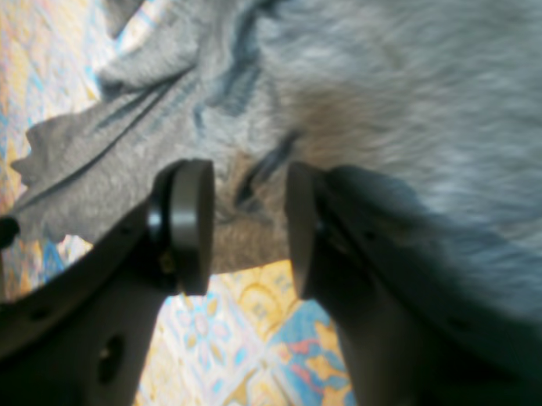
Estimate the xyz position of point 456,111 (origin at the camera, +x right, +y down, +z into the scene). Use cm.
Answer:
(7.9, -3.9, 14.2)

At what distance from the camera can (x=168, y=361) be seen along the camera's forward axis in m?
0.309

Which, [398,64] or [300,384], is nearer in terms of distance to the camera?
[398,64]

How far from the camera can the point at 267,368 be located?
23.0 centimetres

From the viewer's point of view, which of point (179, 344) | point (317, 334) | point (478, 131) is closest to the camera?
point (478, 131)

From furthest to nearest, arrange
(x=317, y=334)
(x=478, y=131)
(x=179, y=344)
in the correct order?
(x=179, y=344) → (x=317, y=334) → (x=478, y=131)

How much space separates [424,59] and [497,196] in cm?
6.7

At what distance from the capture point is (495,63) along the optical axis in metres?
0.135

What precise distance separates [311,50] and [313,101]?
0.037 metres

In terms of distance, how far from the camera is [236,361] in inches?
9.83

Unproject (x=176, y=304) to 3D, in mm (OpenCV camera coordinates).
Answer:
(-89, 96, 294)

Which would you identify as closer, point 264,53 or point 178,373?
point 264,53

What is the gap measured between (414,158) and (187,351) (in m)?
0.254

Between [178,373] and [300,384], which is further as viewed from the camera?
[178,373]

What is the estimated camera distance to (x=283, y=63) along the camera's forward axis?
0.178 m

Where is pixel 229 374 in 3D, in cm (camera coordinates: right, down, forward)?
(-3.4, 14.0, 25.6)

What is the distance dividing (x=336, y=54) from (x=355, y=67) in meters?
0.014

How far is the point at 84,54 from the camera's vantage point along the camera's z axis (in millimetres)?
373

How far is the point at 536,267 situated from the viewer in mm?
134

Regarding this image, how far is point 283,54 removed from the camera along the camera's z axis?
7.18 inches

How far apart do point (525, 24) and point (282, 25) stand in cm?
11.3

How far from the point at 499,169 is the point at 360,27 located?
0.305 ft

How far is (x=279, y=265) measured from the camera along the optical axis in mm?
205
